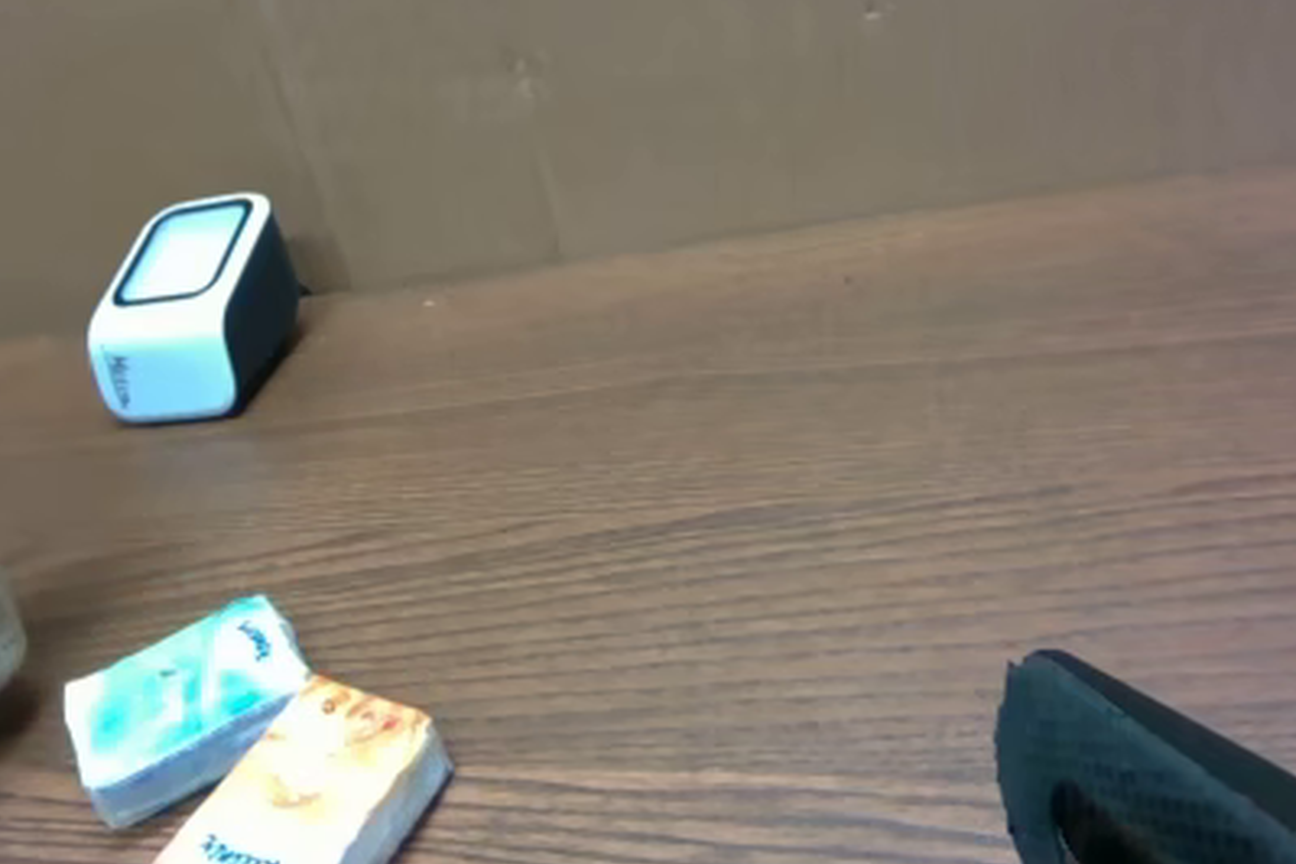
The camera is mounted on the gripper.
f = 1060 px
**Question:** Is the scanner closer to the image's left edge than to its right edge? Return JSON.
**Answer:** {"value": "yes"}

**Question:** If the image were rotated 180 degrees, which side would the scanner be on, left or right? Return JSON.
**Answer:** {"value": "right"}

